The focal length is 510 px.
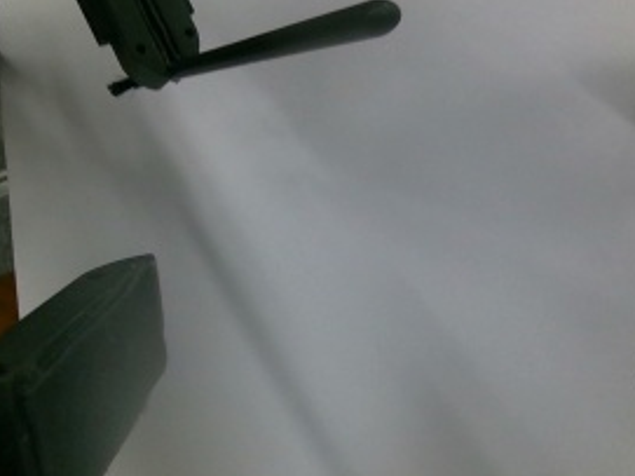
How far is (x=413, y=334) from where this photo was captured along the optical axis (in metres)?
0.190

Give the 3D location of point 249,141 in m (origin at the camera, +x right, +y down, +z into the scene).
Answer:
(-0.035, -0.050, 0.270)

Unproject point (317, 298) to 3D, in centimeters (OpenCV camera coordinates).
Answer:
(0.1, 2.5, 20.6)

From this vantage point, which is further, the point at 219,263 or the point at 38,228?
the point at 38,228

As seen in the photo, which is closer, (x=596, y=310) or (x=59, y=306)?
(x=59, y=306)

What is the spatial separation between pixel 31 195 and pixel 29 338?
23.3 centimetres

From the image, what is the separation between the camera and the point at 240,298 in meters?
0.212

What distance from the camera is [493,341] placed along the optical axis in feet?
0.601

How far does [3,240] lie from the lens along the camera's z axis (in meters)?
1.207

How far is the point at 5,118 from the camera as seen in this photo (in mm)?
315

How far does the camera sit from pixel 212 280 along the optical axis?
22.0 cm

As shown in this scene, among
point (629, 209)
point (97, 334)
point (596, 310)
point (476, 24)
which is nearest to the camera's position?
point (97, 334)

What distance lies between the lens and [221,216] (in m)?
0.241

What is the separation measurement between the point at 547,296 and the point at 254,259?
121 mm

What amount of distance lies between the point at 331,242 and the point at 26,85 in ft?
0.788

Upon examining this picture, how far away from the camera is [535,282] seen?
19.4 cm

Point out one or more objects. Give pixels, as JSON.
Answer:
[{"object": "rod", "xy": [296, 34]}]

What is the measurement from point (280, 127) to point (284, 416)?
0.152m
